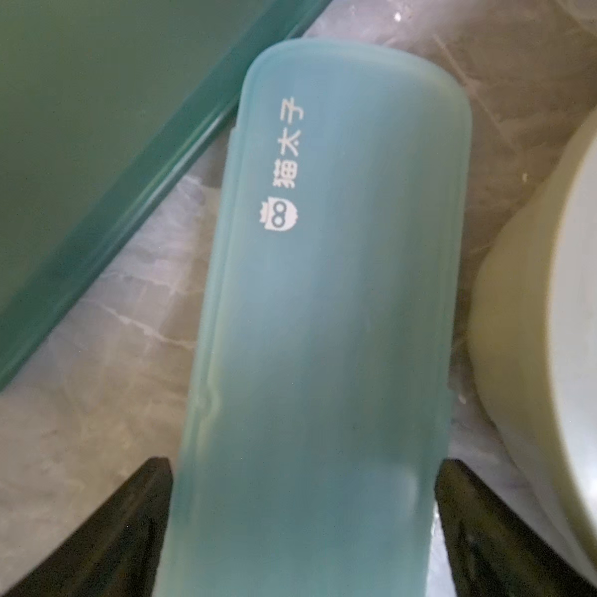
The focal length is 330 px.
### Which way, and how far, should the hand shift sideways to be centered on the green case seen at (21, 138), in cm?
left 7.7

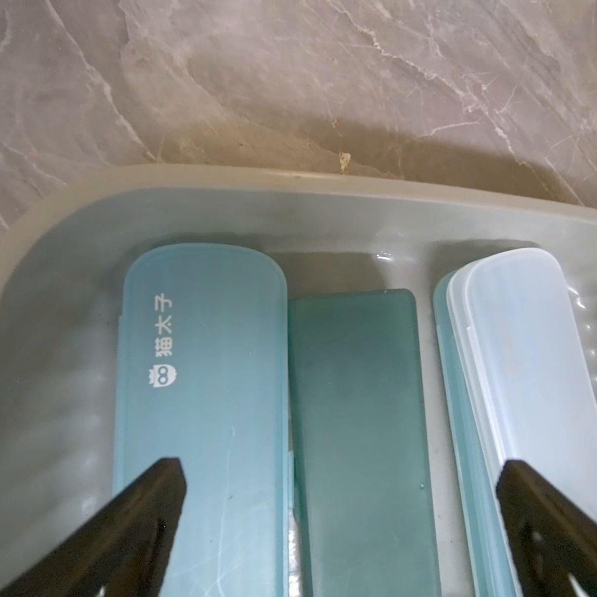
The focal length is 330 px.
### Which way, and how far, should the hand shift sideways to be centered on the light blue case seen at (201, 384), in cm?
left 6.1

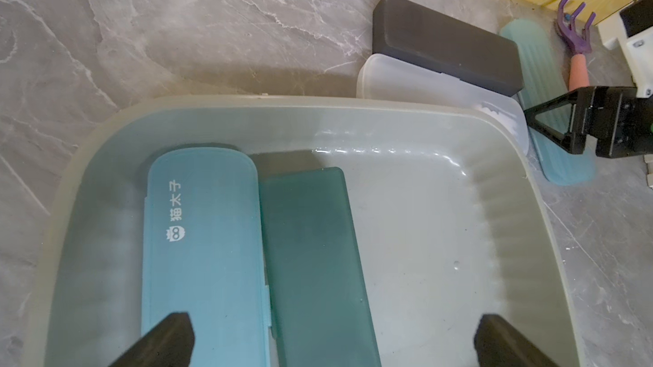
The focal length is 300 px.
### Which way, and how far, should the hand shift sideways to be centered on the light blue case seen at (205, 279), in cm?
left 8.0

